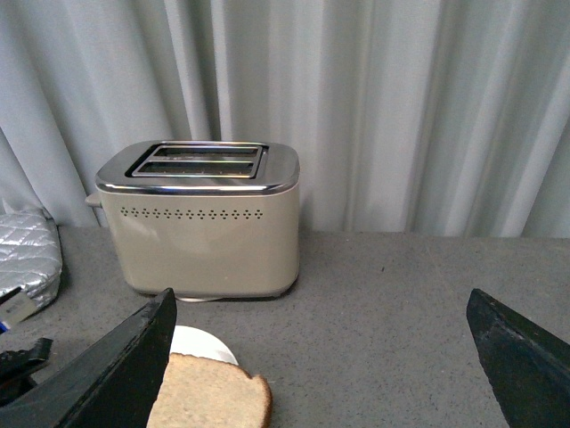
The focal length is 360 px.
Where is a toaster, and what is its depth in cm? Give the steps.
Pixel: (202, 213)
Endpoints: (108, 219), (297, 219)
Span in pixels = 297 - 108 = 189 px
True span ~ 23.4 cm
Distance from the camera = focal length * true span / span in pixels = 360 * 23.4 / 189 = 44.6 cm
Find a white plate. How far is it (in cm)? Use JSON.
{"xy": [191, 341], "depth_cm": 42.4}
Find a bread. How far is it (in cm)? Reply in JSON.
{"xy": [207, 392], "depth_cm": 34.0}
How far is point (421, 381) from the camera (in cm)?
38.9
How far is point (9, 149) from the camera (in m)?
0.589
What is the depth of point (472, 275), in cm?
54.5
